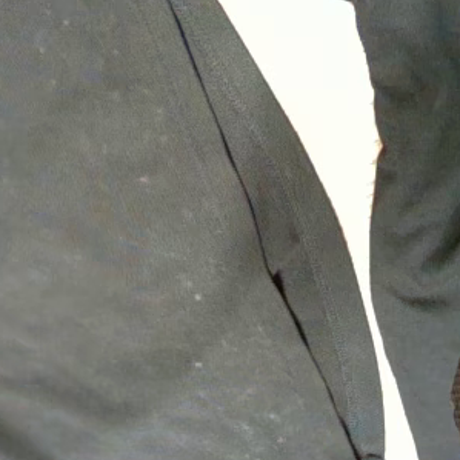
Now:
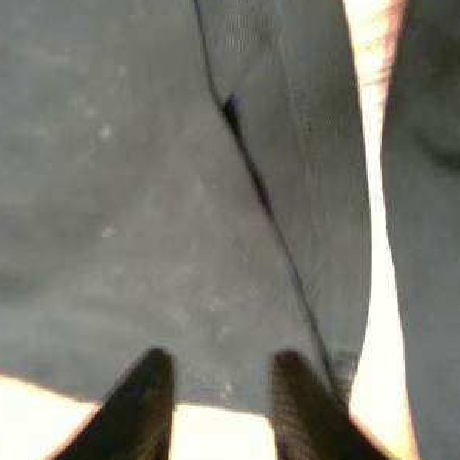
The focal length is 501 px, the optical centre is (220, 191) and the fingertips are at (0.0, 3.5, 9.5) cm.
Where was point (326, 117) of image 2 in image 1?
[336, 281]
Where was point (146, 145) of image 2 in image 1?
[225, 303]
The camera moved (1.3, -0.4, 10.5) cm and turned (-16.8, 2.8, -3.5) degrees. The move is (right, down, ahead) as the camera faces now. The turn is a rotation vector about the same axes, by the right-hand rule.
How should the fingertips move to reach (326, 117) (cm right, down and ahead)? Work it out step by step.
Same point in image 1: (336, 281)
Lens distortion: small, but the point shifts too little to triangulate reliably
Depth by eye ≈ 15.1 cm
Right of the camera = (x − centre x) × depth ÷ focal length = (326 − 220) × 15.1 ÷ 501 = 3.2 cm
Down from the camera = (y − centre y) × depth ÷ focal length = (117 − 191) × 15.1 ÷ 501 = -2.2 cm
Offset = (right, down, depth) − fingertips = (3.2, -2.2, 15.1) − (0.0, 3.5, 9.5) = (3.2, -5.7, 5.6) cm
If I closed now, would that point be between the fingertips? no
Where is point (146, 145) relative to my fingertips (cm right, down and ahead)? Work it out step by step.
Same point in image 1: (225, 303)
Lens distortion: small
With the camera's turn undone = (225, 303) rotated by (16.8, -2.8, 3.5) degrees = (198, 154)
Parallax in x = 198 − 146 = 52 px
Pixels from centre = 198 − 220 = -22 px
Depth = (focal length × move right − pixels from centre × move ahead) ÷ parallax = (501 × 1.3 − (-22) × 10.5) ÷ 52 = (651.3 − (-231)) ÷ 52 = 882.3 ÷ 52 = 17.0 cm
Right of the camera = (x − centre x) × depth ÷ focal length = (146 − 220) × 17.0 ÷ 501 = -2.5 cm
Down from the camera = (y − centre y) × depth ÷ focal length = (145 − 191) × 17.0 ÷ 501 = -1.6 cm
Offset = (right, down, depth) − fingertips = (-2.5, -1.6, 17.0) − (0.0, 3.5, 9.5) = (-2.5, -5.1, 7.5) cm
If I closed now, would that point be between the fingertips? no
